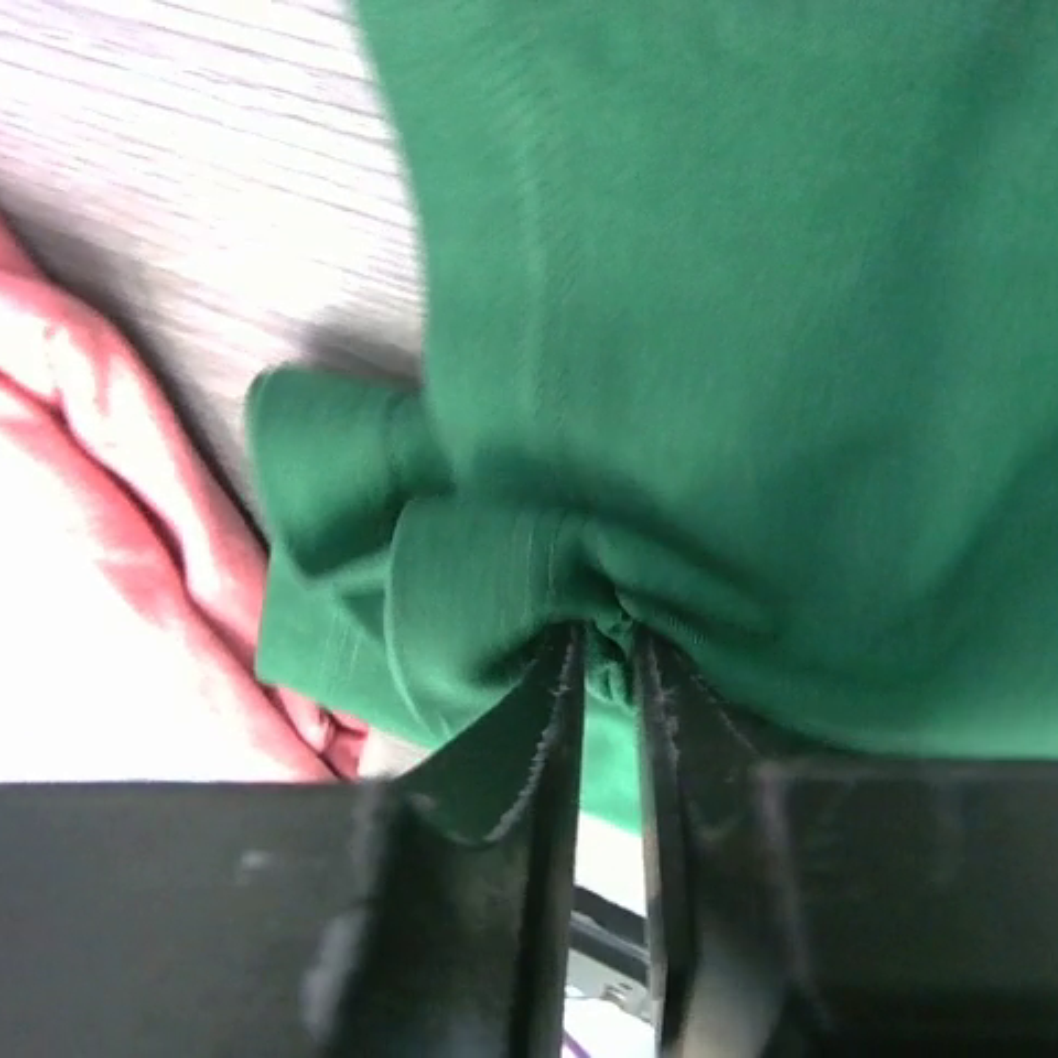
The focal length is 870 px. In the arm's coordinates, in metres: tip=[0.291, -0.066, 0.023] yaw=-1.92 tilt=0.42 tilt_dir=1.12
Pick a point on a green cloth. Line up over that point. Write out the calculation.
Green cloth: pixel (884, 342)
Going straight down, the gripper lands at: (615, 639)
Gap right in the image ~ 0.030 m
Gap up in the image ~ 0.061 m
Image right, in the arm's axes = (cos(yaw), sin(yaw)) = (cos(-1.92), sin(-1.92)) = (-0.342, -0.940)
Image up, in the arm's axes = (-sin(yaw), cos(yaw)) = (0.940, -0.342)
Move = gap right * image right + gap up * image up = 0.030 * (-0.342, -0.940) + 0.061 * (0.940, -0.342) = (0.047, -0.049) m
Goal = tip + move = (0.291, -0.066) + (0.047, -0.049) = (0.338, -0.115) m
Distance to move = sqrt(0.047**2 + (-0.049)**2) = 0.068 m
Lined up before the move (within 0.02 m)? 0.068 >= 0.02, so no
